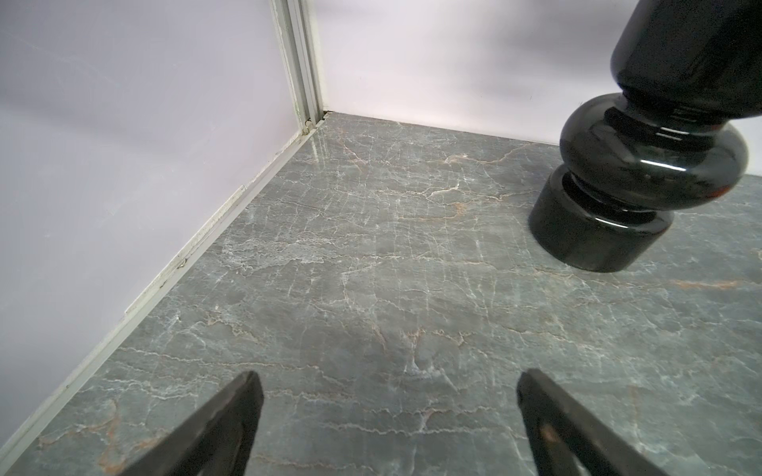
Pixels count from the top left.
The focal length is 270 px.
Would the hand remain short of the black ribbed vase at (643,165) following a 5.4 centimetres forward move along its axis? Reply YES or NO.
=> YES
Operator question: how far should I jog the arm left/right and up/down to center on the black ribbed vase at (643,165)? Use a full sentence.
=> The lateral and vertical move bringing the gripper in line with the black ribbed vase at (643,165) is 16.4 centimetres right and 4.8 centimetres up.
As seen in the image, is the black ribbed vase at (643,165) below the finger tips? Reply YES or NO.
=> NO.
